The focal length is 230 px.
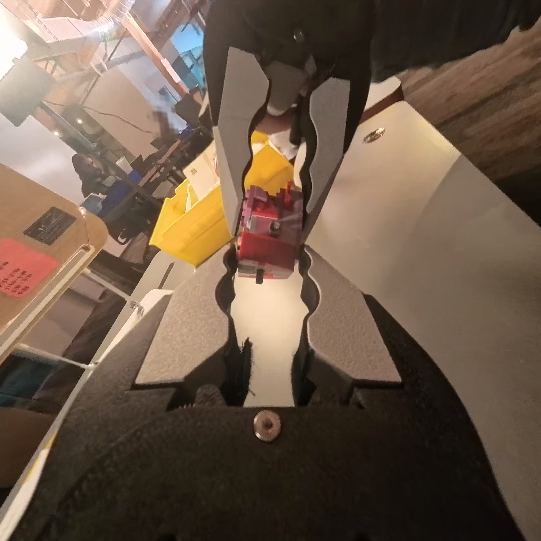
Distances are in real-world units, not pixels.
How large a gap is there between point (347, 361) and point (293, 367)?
0.162 meters

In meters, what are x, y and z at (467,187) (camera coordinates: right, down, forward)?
(0.192, -0.081, 0.221)

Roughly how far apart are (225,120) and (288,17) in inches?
2.44

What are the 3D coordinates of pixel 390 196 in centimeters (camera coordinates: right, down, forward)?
(14.5, -8.9, 27.4)

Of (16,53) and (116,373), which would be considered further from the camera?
(16,53)

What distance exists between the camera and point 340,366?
66 millimetres

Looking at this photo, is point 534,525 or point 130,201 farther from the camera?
point 130,201

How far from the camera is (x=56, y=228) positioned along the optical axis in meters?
0.407

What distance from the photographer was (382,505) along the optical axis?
4.0 centimetres

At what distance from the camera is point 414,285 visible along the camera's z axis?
19.5cm

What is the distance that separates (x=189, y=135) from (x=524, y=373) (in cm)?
343.3

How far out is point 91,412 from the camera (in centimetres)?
5.6

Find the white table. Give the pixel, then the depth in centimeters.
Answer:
[410,234], 22.7 centimeters

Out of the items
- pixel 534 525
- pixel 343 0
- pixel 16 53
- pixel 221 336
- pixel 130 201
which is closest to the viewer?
pixel 221 336

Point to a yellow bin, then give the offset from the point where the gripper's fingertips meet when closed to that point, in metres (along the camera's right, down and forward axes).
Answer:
(190, 222), offset (-0.147, -0.072, 0.263)

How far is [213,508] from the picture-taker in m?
0.039

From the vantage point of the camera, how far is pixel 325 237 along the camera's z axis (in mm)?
300

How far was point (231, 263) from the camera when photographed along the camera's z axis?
0.119 meters

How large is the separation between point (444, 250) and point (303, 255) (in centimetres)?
15.0
